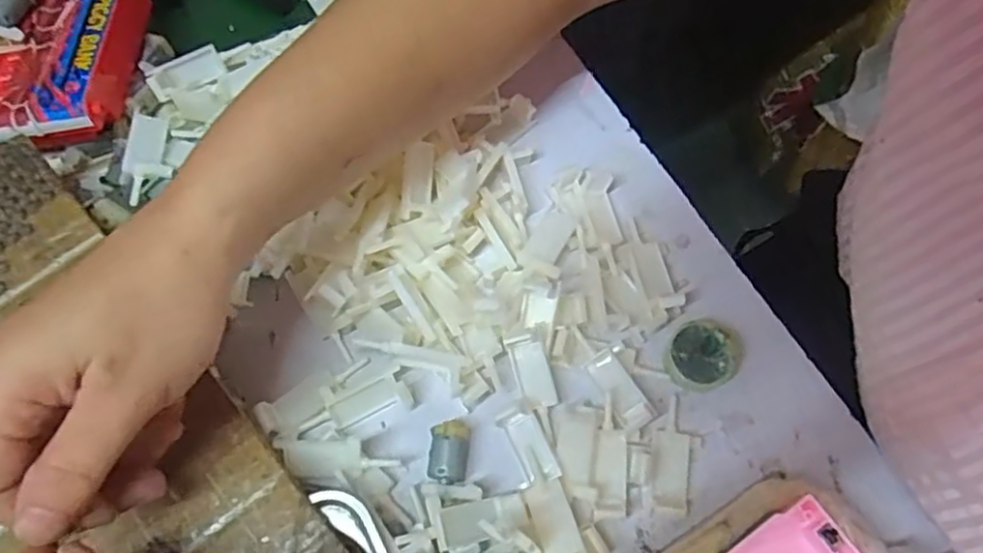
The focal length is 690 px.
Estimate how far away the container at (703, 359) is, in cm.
34.5
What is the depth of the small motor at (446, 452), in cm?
33.0
